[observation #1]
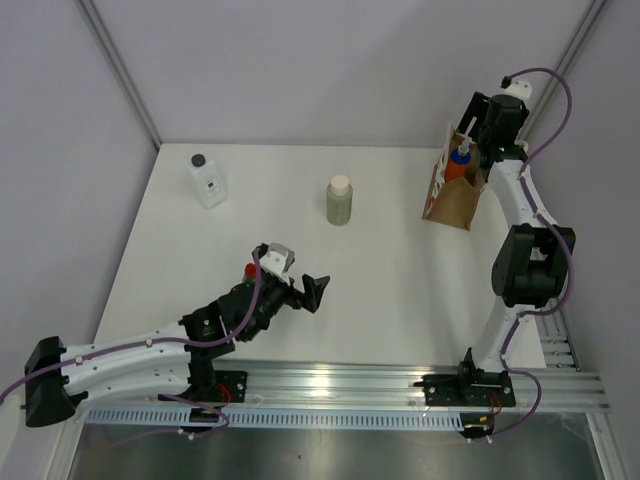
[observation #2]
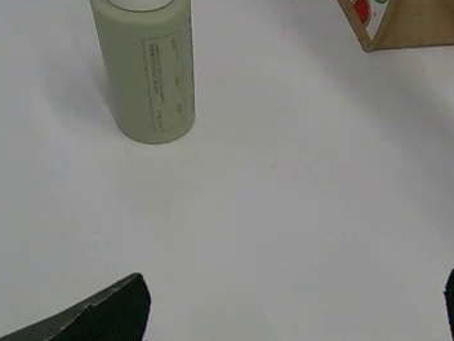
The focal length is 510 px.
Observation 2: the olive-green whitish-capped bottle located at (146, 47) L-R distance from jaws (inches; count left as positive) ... +4.0
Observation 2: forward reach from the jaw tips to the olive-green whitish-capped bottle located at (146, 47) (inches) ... 8.9
